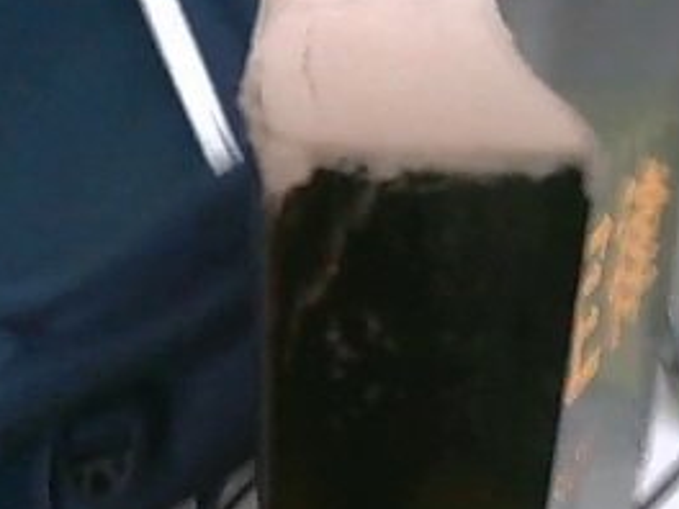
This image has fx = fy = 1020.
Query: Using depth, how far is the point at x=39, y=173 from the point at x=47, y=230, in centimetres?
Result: 2 cm
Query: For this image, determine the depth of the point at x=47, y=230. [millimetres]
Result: 311 mm
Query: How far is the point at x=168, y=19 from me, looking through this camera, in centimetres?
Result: 31 cm
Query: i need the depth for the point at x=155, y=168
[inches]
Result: 12 in
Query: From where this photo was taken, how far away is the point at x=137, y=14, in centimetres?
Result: 33 cm
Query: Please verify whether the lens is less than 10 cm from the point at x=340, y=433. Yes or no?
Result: Yes
